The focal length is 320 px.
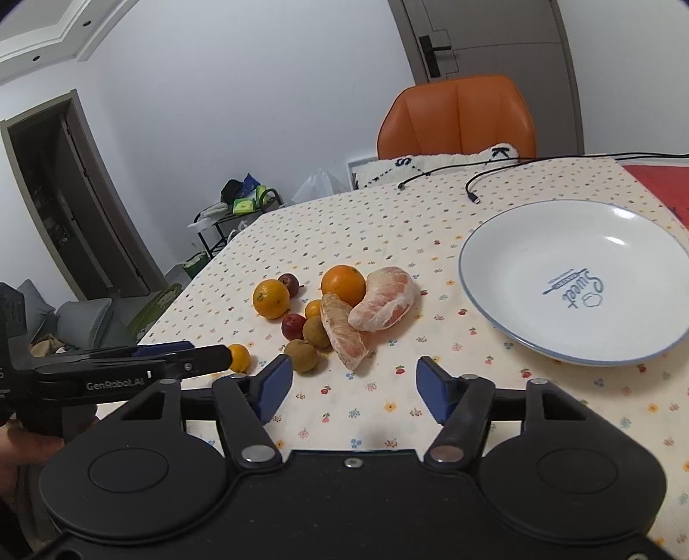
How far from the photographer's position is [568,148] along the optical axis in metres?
1.38

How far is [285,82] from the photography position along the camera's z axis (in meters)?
1.55

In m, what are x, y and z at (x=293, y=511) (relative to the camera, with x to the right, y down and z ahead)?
(-0.010, 0.037, 0.042)

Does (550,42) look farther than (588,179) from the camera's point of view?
Yes

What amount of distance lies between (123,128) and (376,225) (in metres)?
2.67

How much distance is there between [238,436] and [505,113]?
0.89 meters

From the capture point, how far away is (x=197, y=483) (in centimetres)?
4.4

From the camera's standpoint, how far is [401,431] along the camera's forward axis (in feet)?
0.60

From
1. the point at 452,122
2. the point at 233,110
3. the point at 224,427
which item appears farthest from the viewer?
the point at 233,110

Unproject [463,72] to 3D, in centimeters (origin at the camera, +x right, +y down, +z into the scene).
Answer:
(55.9, -108.6, 131.6)

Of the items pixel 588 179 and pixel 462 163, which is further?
pixel 462 163

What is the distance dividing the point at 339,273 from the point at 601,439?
0.833 feet

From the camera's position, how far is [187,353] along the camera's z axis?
0.592ft

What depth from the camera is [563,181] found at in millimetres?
379

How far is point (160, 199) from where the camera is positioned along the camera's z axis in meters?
2.25

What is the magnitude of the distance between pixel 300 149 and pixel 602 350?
1.91 m

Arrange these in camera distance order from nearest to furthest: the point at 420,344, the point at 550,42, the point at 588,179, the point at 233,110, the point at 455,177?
the point at 420,344 < the point at 588,179 < the point at 455,177 < the point at 550,42 < the point at 233,110

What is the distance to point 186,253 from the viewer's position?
8.332 feet

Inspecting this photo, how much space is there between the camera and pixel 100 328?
3.895ft

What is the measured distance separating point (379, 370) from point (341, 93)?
1721mm

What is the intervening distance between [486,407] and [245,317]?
31.6 centimetres

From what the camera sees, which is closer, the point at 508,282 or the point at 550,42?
the point at 508,282

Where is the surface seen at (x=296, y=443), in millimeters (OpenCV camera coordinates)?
(-39, 108, 196)
